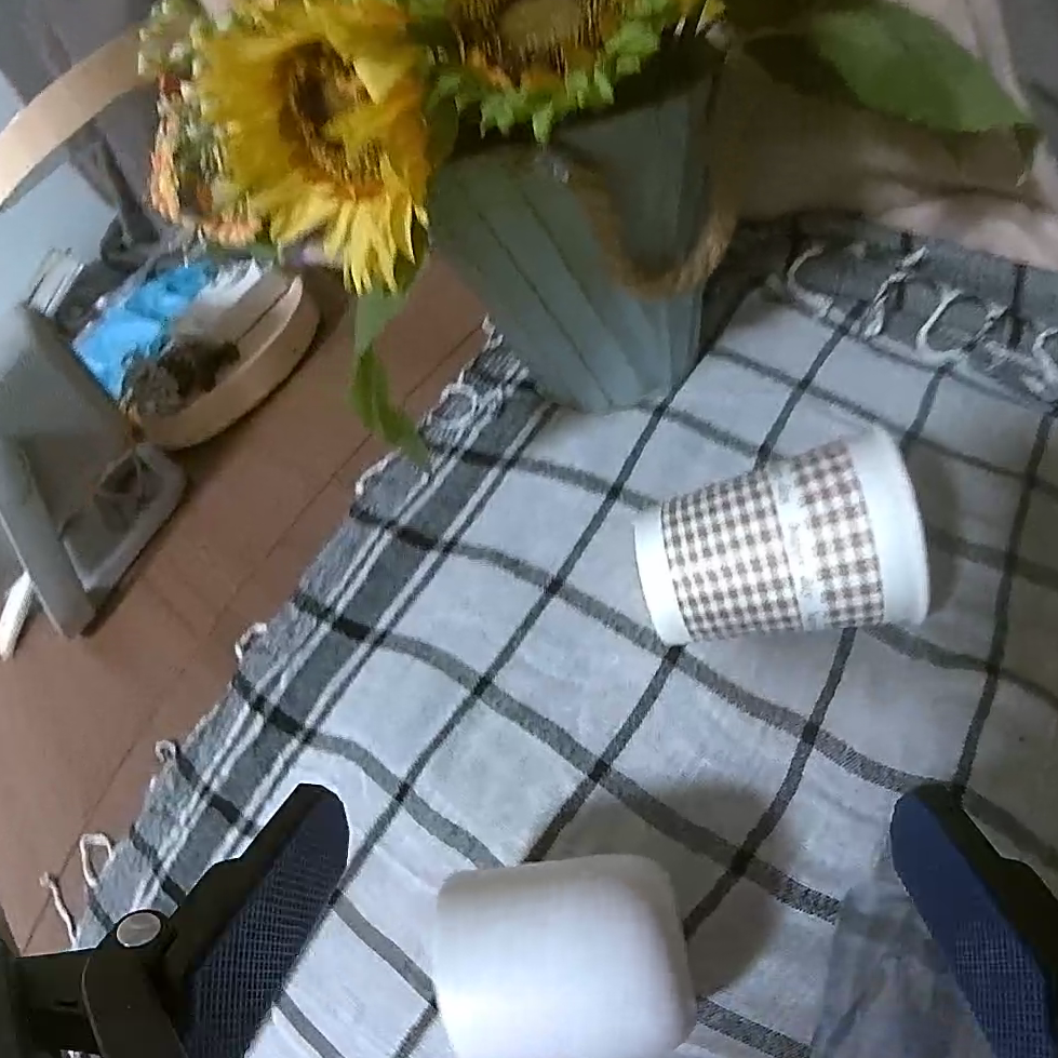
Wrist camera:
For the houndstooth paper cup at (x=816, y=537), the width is 2.2 inches.
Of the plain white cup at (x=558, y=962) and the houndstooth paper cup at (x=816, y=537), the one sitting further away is the houndstooth paper cup.
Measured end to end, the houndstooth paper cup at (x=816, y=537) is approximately 3.7 inches.
